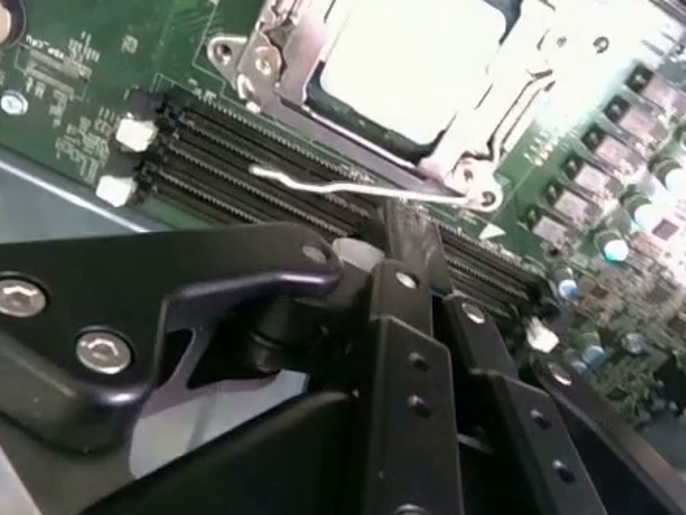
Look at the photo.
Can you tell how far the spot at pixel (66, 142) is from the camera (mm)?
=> 202 millimetres
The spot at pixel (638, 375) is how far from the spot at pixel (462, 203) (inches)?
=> 4.2 inches
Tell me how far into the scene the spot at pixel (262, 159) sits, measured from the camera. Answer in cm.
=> 19.9 centimetres
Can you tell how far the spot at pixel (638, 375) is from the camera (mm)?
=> 237 millimetres
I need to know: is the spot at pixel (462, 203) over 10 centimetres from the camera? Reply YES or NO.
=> YES
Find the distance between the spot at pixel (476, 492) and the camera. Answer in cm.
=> 8.1 centimetres
